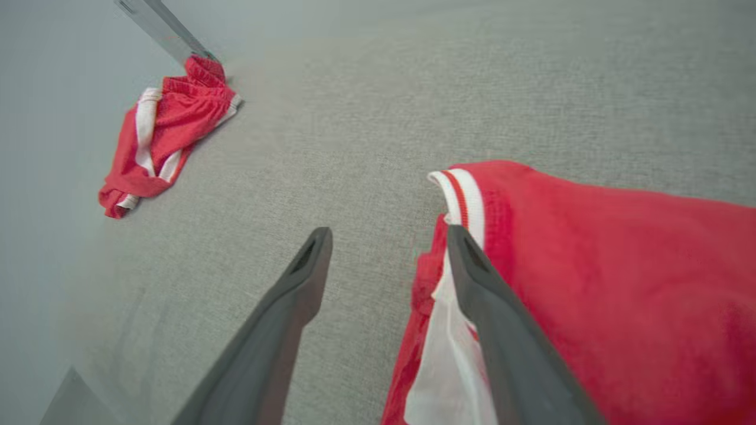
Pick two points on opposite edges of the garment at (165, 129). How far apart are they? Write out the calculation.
Physical size ≈ 25.4 cm
Endpoints: (100, 204), (221, 66)
Size in pixels = √((221 - 100)² + (204 - 66)²) = 184 px
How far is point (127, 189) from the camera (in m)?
0.343
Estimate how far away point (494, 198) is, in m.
0.130
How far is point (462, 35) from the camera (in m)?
0.264
